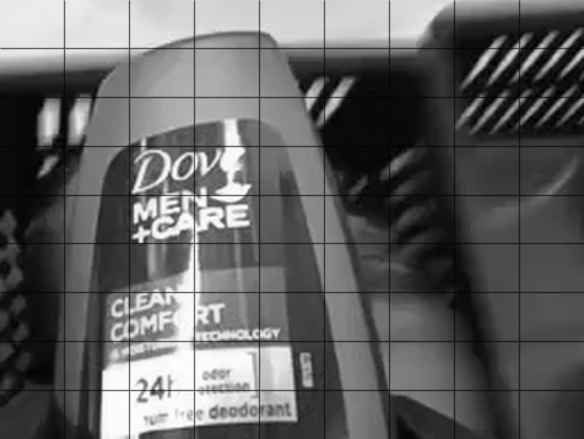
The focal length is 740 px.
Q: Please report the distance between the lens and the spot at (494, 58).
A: 9.5 inches.
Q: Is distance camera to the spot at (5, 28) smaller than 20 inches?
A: Yes.
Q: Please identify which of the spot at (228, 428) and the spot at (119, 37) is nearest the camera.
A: The spot at (228, 428).
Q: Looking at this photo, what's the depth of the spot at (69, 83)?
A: 6.9 inches.
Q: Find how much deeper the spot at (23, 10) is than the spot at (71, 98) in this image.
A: 4.0 inches.
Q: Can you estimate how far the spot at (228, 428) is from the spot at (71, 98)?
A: 4.8 inches.
